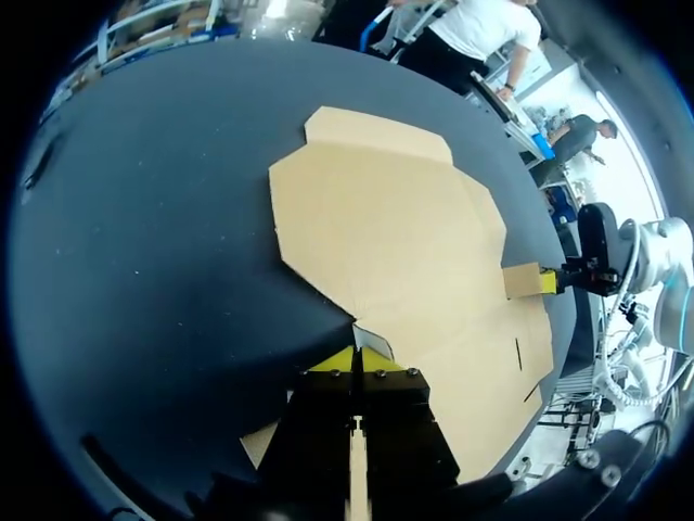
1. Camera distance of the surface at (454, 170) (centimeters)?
~24.4 centimeters
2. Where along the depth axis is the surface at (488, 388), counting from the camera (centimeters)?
~17.2 centimeters
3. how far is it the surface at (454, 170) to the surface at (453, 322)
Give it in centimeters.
~18.4 centimeters
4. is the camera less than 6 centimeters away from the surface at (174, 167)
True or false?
False
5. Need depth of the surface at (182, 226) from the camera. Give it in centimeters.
~10.6 centimeters
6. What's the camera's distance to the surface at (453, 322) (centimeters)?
~17.2 centimeters
